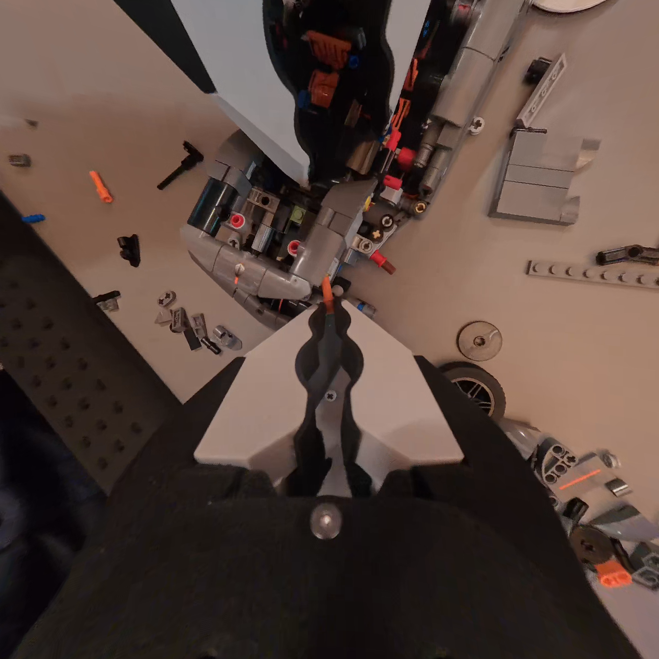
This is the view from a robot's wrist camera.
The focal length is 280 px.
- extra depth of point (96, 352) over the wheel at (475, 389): 52 millimeters.
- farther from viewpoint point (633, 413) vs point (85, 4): Point (85, 4).
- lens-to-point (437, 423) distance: 72 millimeters.
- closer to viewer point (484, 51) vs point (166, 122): Point (484, 51).
